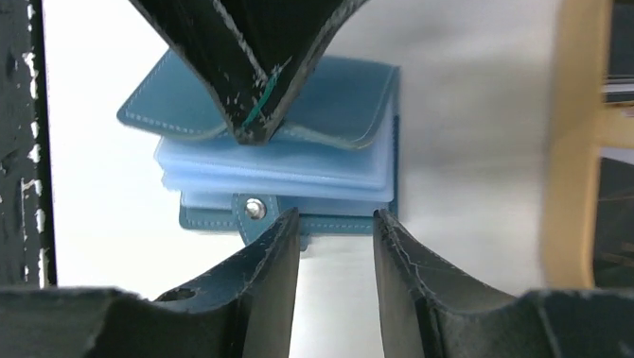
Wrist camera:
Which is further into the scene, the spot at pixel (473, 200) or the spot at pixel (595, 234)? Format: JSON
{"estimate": "spot at pixel (473, 200)"}
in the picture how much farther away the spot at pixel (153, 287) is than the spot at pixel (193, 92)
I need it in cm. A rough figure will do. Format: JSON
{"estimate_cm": 4}
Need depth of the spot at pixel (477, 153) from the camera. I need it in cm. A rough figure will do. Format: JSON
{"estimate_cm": 19}
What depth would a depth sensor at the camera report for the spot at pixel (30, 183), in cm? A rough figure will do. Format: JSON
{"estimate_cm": 21}
